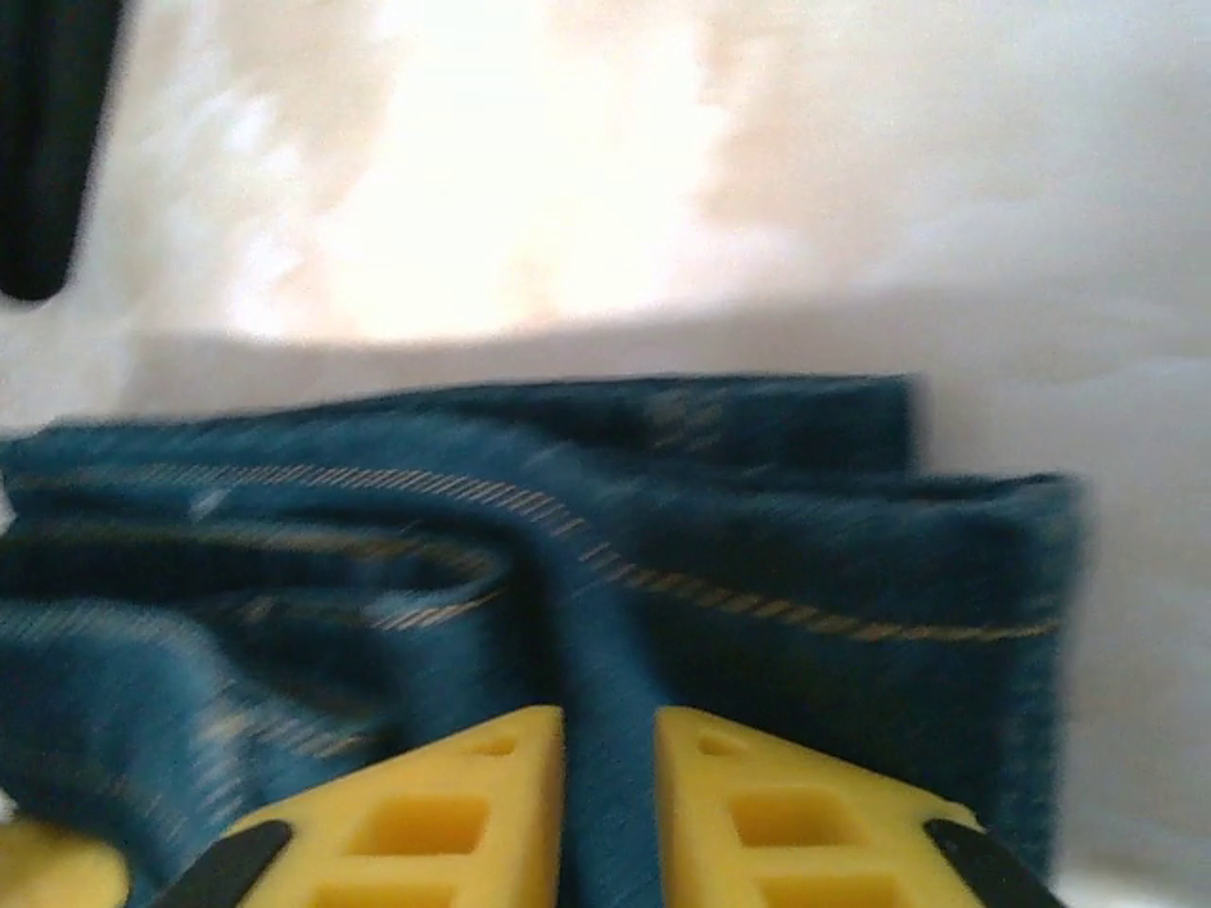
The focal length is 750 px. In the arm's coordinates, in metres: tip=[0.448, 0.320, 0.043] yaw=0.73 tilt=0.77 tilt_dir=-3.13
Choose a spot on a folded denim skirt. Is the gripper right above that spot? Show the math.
Folded denim skirt: pixel (757, 549)
Where the gripper would land: (657, 720)
Error right in the image: about 0.016 m
Error up in the image: about 0.024 m
Image right, in the arm's axes = (cos(yaw), sin(yaw)) = (cos(0.73), sin(0.73)) = (0.745, 0.667)
Image up, in the arm's axes = (-sin(yaw), cos(yaw)) = (-0.667, 0.745)
Move = error right * image right + error up * image up = 0.016 * (0.745, 0.667) + 0.024 * (-0.667, 0.745) = (-0.004, 0.029) m
Goal = tip + move = (0.448, 0.320) + (-0.004, 0.029) = (0.444, 0.349) m
Length of the move = sqrt((-0.004)^2 + 0.029^2) = 0.029 m
Lined up (within 0.02 m)? 0.029 >= 0.02, so no
